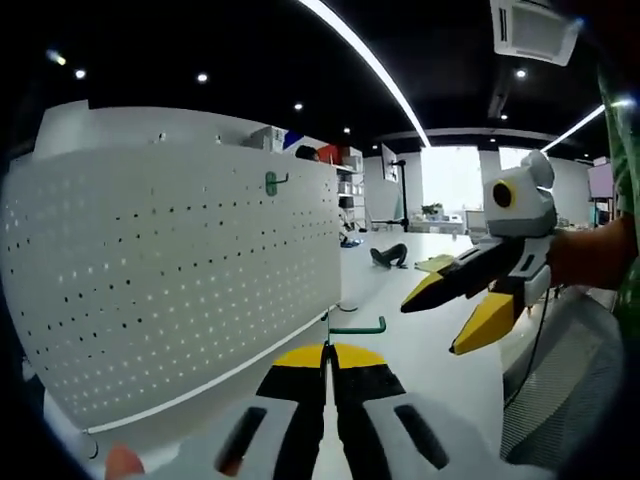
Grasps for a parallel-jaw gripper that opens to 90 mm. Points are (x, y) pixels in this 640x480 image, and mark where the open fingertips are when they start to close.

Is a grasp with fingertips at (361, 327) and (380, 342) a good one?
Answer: Yes

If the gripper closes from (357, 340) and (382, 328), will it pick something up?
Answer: No

